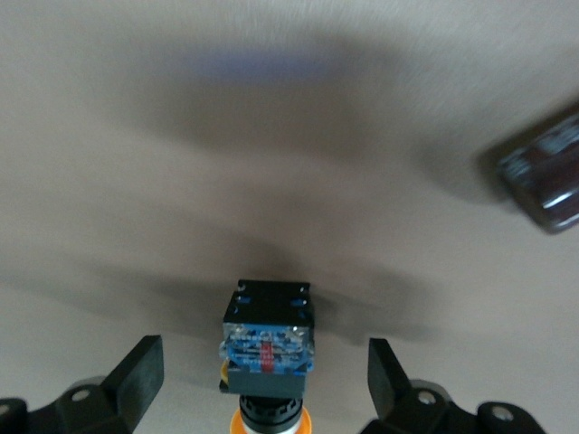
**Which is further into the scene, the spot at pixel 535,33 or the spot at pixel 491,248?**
The spot at pixel 491,248.

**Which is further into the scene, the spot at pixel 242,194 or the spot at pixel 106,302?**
The spot at pixel 106,302.

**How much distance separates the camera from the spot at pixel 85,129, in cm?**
13.0 cm.

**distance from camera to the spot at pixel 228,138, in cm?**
12.8 cm.

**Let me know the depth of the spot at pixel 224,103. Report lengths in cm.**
12.2 cm.

